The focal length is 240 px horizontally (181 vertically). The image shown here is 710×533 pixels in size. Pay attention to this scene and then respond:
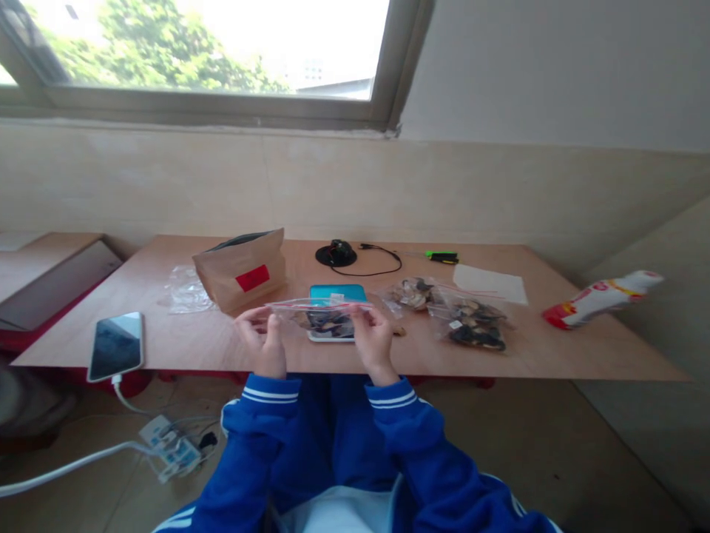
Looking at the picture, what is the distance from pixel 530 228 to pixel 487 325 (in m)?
0.508

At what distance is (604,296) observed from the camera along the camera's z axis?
490 mm

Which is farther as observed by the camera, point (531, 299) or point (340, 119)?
point (531, 299)

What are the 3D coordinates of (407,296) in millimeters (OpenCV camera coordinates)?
(116, 93, 560)

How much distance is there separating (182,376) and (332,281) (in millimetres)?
844

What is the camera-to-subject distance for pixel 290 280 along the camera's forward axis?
61.7 centimetres

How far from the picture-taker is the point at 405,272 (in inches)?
26.99

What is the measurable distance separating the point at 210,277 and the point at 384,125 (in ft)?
1.834

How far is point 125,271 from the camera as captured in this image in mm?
553

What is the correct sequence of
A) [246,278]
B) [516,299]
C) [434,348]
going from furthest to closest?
[516,299], [434,348], [246,278]

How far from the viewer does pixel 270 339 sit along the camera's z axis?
0.976ft

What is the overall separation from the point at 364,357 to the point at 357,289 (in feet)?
0.872

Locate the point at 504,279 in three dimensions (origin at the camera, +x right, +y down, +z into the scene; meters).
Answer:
(0.403, 0.048, 0.709)

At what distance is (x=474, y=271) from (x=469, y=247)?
5.55 inches

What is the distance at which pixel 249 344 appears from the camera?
0.288 metres

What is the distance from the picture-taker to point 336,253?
0.683 metres

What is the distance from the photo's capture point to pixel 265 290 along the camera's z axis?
0.521 m

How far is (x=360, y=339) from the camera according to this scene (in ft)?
1.096

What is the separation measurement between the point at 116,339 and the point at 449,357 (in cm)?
63.7

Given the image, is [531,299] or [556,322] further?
[531,299]

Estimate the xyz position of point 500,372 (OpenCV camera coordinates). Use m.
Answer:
(0.261, 0.259, 0.468)

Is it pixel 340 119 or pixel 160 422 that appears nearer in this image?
pixel 340 119

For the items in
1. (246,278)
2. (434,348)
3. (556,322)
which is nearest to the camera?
(246,278)
